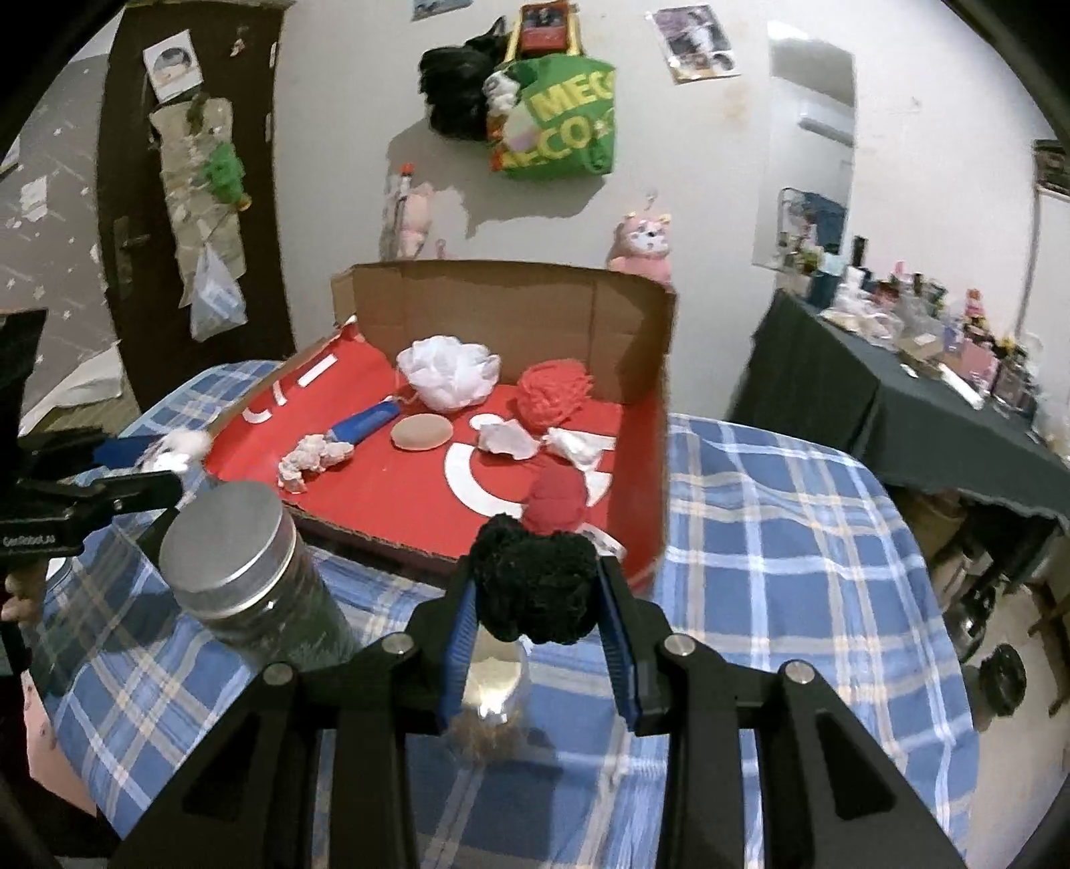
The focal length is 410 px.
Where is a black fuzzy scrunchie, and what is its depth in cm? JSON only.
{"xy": [536, 583], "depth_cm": 10.2}
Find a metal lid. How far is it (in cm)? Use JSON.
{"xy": [228, 547], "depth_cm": 10.5}
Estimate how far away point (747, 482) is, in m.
0.314
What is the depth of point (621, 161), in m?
0.919
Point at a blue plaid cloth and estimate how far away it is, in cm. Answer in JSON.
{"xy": [793, 556], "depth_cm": 26.1}
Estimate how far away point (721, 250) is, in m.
1.007
